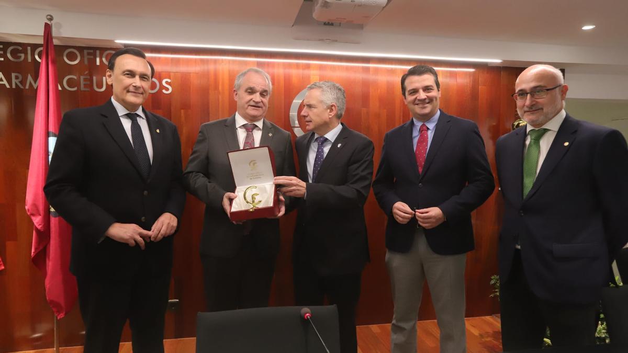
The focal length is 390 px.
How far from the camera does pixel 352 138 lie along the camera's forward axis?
2.47 meters

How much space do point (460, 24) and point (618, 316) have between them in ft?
8.37

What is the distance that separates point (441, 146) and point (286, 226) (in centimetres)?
167

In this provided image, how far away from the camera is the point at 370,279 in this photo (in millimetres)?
3707

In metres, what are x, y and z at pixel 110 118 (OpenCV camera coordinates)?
(-1.08, -0.31, 2.04)

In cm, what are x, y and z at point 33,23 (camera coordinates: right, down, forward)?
(-215, -118, 296)

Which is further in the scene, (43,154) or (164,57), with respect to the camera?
(164,57)

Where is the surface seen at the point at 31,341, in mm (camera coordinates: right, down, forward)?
(-2381, 1390, 3256)

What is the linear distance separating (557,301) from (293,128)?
2.37 metres

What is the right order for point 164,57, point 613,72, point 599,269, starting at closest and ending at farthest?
1. point 599,269
2. point 164,57
3. point 613,72

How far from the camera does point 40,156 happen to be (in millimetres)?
2818

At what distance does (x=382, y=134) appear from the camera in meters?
3.70

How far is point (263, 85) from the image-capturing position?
2479 millimetres

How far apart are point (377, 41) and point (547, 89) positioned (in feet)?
6.07

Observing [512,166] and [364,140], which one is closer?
[512,166]

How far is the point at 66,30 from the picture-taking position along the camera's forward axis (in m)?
3.03

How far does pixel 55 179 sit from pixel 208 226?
2.78 feet

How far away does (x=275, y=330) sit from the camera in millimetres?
1358

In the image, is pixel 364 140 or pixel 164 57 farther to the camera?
pixel 164 57

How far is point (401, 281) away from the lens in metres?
2.43

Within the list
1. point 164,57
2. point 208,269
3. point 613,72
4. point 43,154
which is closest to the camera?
point 208,269

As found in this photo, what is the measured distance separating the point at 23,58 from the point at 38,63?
0.11 metres

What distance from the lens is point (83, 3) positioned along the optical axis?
2.88 meters
